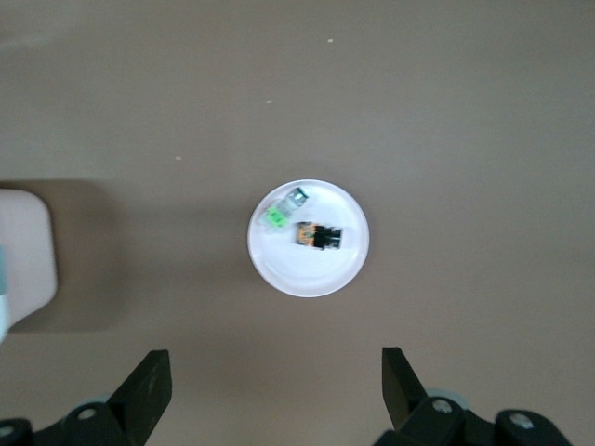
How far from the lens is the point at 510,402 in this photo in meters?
0.592

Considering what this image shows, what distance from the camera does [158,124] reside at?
556mm

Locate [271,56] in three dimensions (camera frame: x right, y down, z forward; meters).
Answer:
(-0.042, -0.253, 0.537)

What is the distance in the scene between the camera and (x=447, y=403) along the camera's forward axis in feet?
0.339

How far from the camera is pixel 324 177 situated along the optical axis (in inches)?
21.97

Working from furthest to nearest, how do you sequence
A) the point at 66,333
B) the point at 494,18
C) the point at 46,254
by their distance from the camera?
the point at 66,333, the point at 46,254, the point at 494,18

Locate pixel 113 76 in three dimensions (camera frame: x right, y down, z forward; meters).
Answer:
(-0.286, -0.228, 0.550)

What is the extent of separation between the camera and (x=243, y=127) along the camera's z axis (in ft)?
1.814

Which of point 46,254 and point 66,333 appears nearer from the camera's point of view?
point 46,254

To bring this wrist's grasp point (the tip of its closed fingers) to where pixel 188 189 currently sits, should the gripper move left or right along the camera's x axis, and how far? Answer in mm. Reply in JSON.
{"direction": "left", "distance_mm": 165}

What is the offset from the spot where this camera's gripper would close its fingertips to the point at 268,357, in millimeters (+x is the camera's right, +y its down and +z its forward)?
(-42, 162, 435)

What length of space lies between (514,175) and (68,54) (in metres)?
0.709

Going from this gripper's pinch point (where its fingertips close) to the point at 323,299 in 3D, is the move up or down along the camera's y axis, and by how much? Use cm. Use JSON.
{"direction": "down", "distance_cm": 6.2}

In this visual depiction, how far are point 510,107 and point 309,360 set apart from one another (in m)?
0.505

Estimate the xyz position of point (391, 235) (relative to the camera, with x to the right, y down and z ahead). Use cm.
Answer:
(14.5, 1.7, 56.5)

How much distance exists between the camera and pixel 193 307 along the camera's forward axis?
592mm

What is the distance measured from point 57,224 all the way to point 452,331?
26.26 inches

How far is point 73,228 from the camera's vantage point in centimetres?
58.3

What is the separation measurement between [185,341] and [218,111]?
1.245 ft

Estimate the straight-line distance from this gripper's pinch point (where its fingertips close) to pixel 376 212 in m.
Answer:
0.426

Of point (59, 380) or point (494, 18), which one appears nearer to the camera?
point (494, 18)

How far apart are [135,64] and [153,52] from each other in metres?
0.034

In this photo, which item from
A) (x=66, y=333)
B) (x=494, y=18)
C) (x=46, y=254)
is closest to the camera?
(x=494, y=18)

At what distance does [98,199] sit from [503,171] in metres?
0.637

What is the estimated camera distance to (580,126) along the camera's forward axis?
1.749 feet

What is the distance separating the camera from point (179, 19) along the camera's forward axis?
0.535 metres
